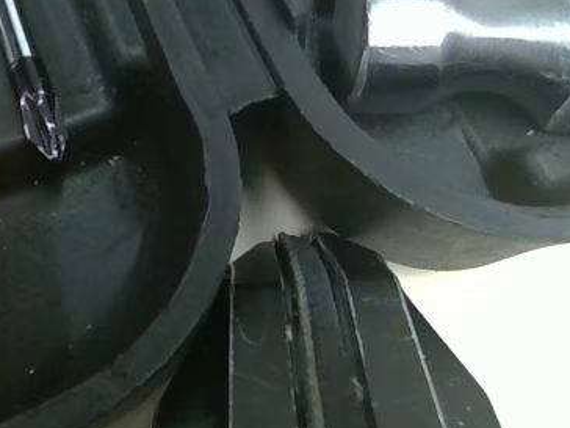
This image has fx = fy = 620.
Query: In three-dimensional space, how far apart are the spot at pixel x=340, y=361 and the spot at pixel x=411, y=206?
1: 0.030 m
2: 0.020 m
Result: 2
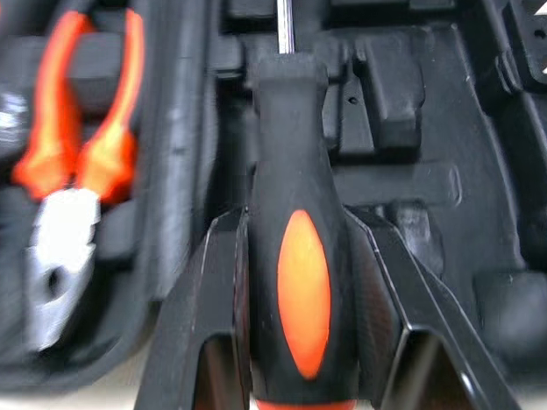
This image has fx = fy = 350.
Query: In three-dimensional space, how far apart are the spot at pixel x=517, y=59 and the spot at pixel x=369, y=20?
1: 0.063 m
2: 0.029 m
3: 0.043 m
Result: 1
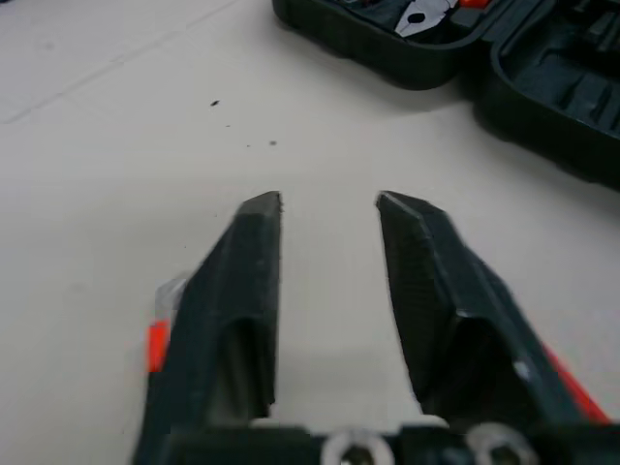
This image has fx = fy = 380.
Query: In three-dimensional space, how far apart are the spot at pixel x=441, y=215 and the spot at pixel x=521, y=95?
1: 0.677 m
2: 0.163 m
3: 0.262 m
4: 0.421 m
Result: 2
